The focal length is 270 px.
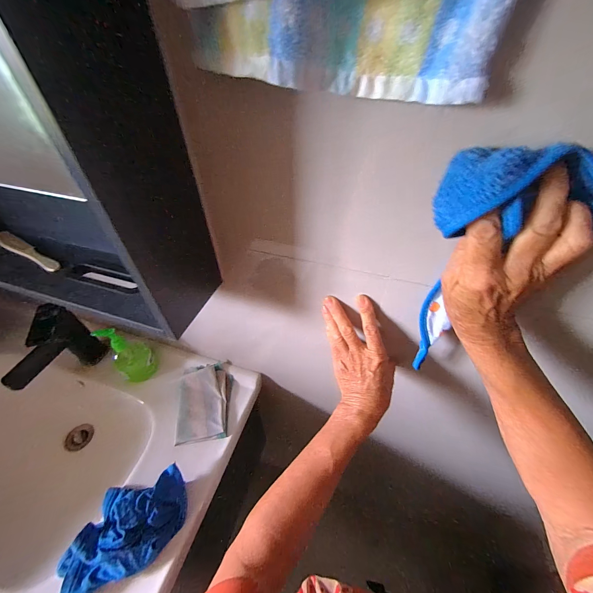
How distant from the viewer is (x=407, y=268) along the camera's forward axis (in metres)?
0.298

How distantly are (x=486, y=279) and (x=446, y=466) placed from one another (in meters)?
0.600

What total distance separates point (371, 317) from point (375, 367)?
2.47 inches

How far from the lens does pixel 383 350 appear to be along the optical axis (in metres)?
0.348

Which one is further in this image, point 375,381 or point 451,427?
point 451,427

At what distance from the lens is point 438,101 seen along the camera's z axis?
180 millimetres

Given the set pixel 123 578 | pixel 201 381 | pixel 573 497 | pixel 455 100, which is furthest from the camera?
pixel 201 381

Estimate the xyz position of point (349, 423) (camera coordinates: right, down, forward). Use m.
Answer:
(0.062, 0.149, 0.321)

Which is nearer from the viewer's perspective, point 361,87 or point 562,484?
point 361,87

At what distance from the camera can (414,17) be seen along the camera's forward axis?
6.52 inches

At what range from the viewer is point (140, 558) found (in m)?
0.389

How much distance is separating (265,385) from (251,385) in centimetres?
14.5

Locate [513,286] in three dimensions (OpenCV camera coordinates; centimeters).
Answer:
(16.8, -0.8, 21.2)

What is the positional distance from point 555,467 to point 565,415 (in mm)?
46

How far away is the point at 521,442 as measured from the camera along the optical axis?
25.7 cm

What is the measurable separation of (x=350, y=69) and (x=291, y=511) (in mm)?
389

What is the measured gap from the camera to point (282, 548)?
0.260 m

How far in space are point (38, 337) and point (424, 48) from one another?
2.375 ft

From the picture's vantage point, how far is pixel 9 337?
0.773m

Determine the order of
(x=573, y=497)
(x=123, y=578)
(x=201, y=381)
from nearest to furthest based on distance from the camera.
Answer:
1. (x=573, y=497)
2. (x=123, y=578)
3. (x=201, y=381)

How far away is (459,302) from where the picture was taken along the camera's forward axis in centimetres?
24.0

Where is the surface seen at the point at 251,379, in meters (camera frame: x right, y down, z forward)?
(-0.099, 0.184, 0.600)

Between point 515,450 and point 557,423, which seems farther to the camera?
point 515,450
